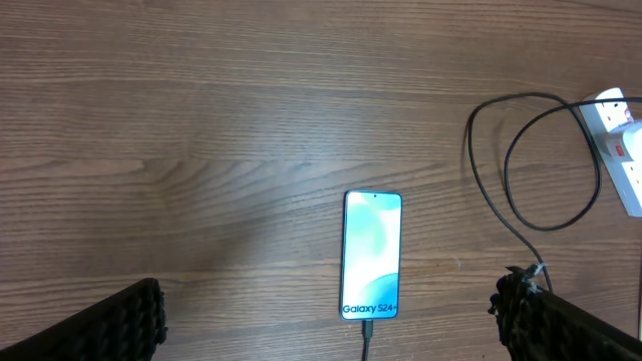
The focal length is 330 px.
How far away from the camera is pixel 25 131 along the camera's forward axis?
33.0 cm

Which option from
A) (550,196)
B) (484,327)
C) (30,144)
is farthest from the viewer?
(550,196)

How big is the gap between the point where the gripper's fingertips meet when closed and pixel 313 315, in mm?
324

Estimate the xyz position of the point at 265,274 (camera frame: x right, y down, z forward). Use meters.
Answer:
(-0.066, 0.109, 0.381)

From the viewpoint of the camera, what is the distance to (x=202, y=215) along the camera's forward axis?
367 millimetres

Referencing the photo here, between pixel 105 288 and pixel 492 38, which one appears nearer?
pixel 105 288

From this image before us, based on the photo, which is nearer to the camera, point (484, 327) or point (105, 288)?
point (105, 288)

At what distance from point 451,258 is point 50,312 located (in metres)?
0.467

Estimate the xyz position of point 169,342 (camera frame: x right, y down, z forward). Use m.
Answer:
(-0.167, 0.176, 0.353)

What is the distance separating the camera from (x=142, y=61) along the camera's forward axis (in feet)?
1.178

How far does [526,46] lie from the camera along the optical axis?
1.589 ft

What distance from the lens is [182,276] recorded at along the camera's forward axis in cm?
35.9

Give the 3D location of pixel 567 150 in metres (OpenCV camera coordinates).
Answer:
(0.376, -0.046, 0.495)

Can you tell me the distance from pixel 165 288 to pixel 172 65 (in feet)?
0.813

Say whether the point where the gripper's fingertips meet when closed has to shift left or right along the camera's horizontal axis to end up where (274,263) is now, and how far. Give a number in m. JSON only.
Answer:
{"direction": "left", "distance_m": 0.055}

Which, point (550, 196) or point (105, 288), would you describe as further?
point (550, 196)

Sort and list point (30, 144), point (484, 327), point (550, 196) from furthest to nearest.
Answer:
point (550, 196), point (484, 327), point (30, 144)

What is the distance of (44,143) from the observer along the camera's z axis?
333mm

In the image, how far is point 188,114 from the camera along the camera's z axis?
0.368 metres

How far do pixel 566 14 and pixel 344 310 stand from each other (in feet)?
1.835

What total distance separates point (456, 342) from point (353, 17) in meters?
0.453

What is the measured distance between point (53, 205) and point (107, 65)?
0.517ft

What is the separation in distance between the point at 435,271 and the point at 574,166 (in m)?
0.283

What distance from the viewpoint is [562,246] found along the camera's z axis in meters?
0.486

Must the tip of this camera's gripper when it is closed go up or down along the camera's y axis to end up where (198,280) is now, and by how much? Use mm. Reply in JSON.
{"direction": "down", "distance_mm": 77}

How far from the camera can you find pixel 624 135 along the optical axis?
45.5 centimetres

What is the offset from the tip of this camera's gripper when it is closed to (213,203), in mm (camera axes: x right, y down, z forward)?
(-123, -9, 275)
